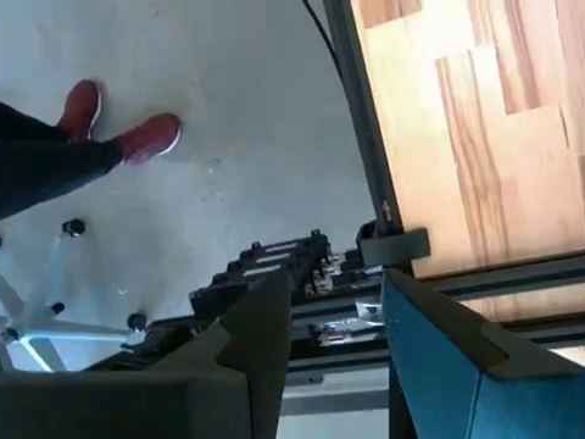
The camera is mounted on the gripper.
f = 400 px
[INFO] farthest of point (113, 229) and point (460, 245): point (113, 229)
[INFO] farthest of point (246, 182) and point (237, 283): point (246, 182)
[INFO] farthest of point (282, 95) and point (227, 343): point (282, 95)
[INFO] camera range to point (446, 148): 12.6 in
[INFO] Euclidean distance point (227, 343) to point (282, 95): 43.3 in
[INFO] point (113, 229) → point (446, 148) length: 50.1 in
